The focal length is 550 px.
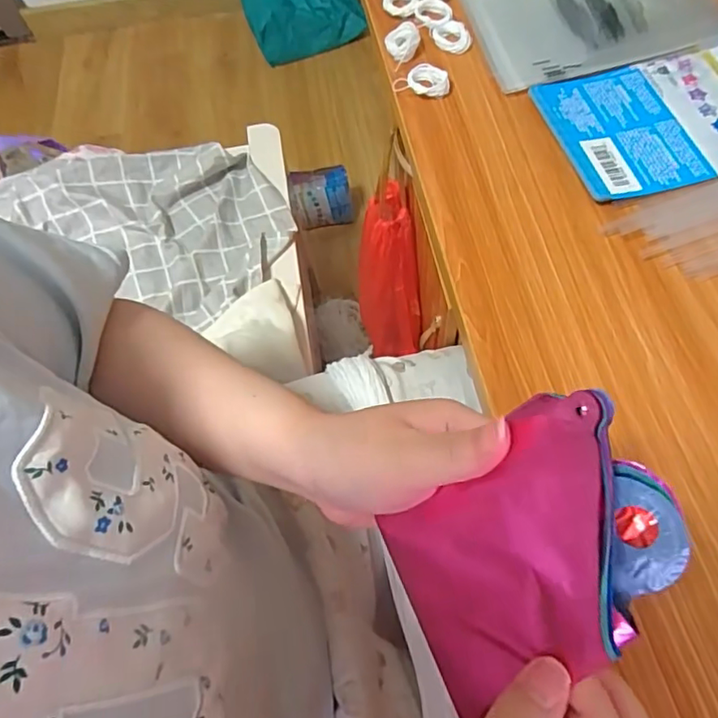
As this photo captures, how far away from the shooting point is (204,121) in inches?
64.41

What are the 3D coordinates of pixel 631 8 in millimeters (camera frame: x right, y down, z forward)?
(228, -294, 420)

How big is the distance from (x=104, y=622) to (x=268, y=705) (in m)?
0.131

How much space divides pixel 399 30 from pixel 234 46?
134.1 centimetres

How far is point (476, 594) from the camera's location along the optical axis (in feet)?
0.813

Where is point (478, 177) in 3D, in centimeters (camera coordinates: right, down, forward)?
(8.5, -13.1, 37.8)

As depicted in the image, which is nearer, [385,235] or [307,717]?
[307,717]

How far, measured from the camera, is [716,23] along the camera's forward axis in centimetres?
40.6

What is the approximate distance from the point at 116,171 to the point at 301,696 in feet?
2.387

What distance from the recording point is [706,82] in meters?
0.395

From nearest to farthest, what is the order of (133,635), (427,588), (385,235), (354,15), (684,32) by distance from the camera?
(133,635) → (427,588) → (684,32) → (385,235) → (354,15)

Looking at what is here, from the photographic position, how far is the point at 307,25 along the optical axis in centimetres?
150.5

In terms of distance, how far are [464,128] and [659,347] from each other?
21.1 cm

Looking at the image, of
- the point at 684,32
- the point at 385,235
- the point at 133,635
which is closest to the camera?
the point at 133,635

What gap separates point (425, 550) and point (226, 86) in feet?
5.396

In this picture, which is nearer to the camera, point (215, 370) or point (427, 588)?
point (427, 588)

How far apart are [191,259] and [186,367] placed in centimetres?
46.9

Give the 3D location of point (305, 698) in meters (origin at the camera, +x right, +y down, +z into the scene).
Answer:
(-0.032, 0.210, 0.379)

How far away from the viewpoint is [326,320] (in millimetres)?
1177

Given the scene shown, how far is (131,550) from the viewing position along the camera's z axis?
0.254 m

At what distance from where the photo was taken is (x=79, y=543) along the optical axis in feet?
0.779

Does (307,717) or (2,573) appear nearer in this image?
(2,573)

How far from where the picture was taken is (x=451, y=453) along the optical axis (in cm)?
24.0
